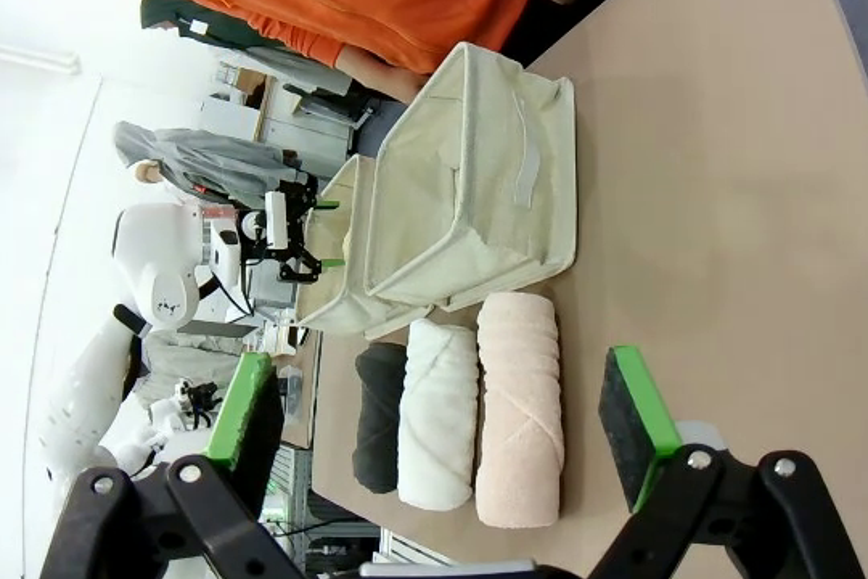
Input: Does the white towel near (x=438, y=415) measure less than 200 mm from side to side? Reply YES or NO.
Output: YES
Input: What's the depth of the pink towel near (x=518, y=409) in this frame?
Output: 0.491 m
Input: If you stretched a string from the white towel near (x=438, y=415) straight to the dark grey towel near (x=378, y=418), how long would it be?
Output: 0.172 m
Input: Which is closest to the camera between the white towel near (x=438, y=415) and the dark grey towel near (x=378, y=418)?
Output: The white towel
